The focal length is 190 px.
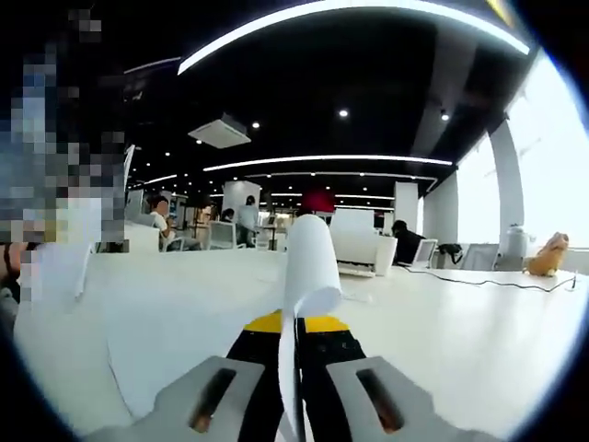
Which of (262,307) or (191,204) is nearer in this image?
(262,307)

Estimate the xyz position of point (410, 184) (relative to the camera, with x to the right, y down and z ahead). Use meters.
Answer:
(3.286, -1.106, 4.726)

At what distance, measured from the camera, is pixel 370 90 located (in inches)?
81.28

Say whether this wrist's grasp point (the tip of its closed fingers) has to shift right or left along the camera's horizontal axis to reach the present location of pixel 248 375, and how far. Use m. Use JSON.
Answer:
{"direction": "left", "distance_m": 0.028}

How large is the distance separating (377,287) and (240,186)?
501.5 cm

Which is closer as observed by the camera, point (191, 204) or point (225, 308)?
point (225, 308)

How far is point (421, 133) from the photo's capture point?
8.517ft

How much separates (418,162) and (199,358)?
16.100 ft

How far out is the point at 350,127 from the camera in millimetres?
3090

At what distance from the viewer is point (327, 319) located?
0.093 metres

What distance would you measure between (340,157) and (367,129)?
3.549ft

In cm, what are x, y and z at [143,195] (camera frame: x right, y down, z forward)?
(-283.8, -52.3, 279.0)

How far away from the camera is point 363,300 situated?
386 mm

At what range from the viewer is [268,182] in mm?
5216

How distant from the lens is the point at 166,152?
3.948 metres

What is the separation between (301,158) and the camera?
4293mm

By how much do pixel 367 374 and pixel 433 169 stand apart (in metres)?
5.350

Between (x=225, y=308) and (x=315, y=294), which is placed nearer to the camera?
(x=315, y=294)

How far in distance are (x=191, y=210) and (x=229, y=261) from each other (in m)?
4.502

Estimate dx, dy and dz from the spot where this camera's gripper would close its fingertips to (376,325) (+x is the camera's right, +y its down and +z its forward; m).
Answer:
(0.121, 0.109, 0.135)

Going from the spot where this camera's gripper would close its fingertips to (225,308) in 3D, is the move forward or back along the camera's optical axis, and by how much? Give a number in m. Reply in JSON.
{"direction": "forward", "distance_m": 0.157}

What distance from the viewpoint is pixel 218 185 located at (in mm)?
5183

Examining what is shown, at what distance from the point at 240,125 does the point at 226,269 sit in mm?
3216

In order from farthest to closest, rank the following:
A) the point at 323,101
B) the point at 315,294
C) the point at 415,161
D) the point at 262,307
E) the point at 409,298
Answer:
the point at 415,161
the point at 323,101
the point at 409,298
the point at 262,307
the point at 315,294

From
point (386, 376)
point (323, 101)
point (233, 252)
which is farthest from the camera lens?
point (323, 101)

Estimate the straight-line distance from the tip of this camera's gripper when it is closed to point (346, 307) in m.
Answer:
0.264

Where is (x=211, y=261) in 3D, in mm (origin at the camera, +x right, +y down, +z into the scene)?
(-303, 136, 650)
